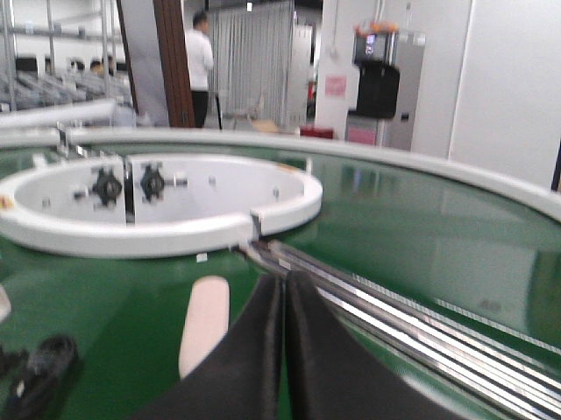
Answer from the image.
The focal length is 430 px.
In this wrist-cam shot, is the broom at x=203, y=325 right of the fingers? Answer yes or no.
No.
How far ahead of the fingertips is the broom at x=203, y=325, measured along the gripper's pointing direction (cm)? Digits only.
20.6
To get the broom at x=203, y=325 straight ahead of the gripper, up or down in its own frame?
down
